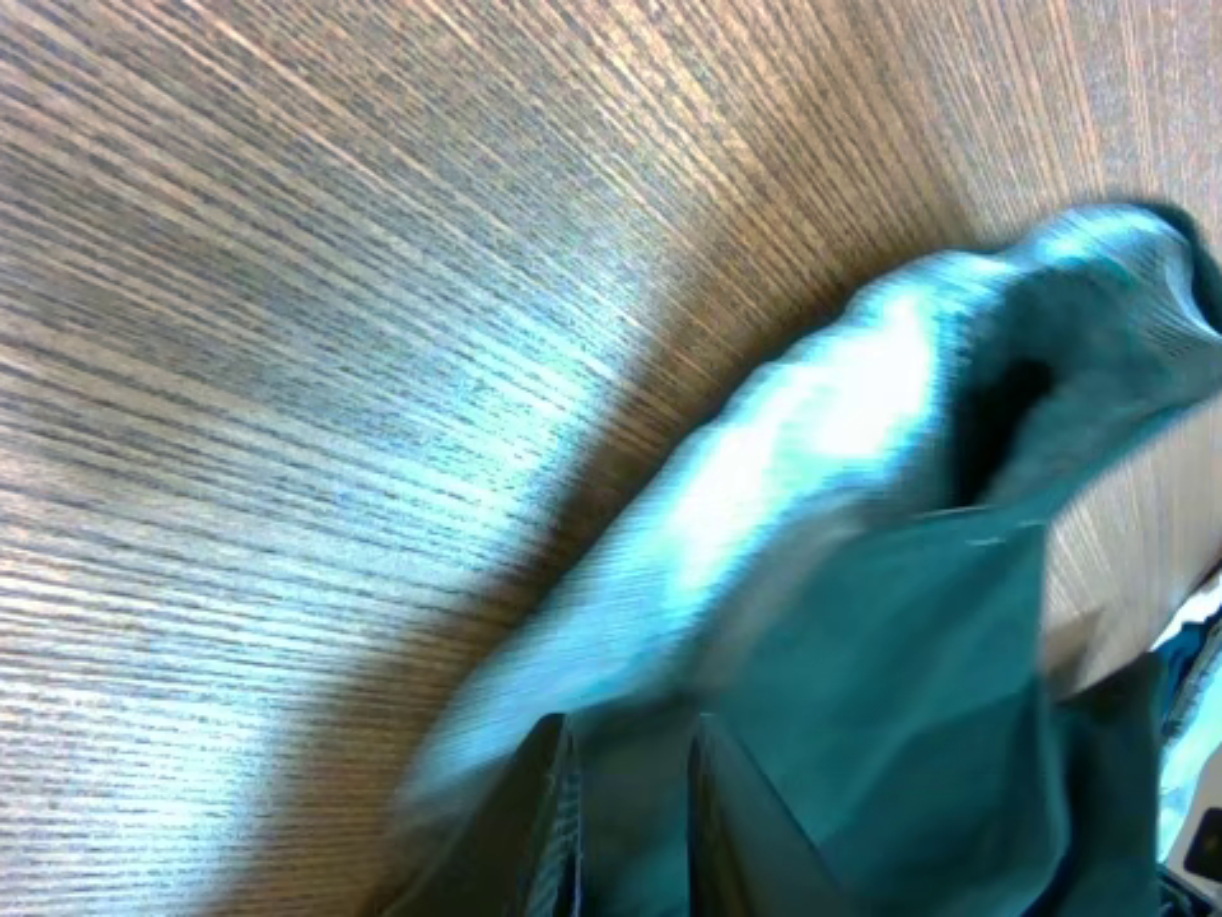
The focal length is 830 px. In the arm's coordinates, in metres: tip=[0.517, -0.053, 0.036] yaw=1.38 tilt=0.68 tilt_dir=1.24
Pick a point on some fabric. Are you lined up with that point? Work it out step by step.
Fabric: pixel (800, 597)
Where the gripper would land if it went straight down: (442, 553)
Offset right in the image ≈ 0.075 m
Offset up in the image ≈ -0.041 m
Image right, in the arm's axes = (cos(yaw), sin(yaw)) = (cos(1.38), sin(1.38)) = (0.190, 0.982)
Image up, in the arm's axes = (-sin(yaw), cos(yaw)) = (-0.982, 0.190)
Move = offset right × image right + offset up × image up = 0.075 × (0.190, 0.982) + (-0.041) × (-0.982, 0.190) = (0.055, 0.066) m
Target = tip + move = (0.517, -0.053) + (0.055, 0.066) = (0.572, 0.013) m
Distance to move = √(0.055² + 0.066²) = 0.086 m
Lined up (within 0.02 m)? 0.086 ≥ 0.02, so no
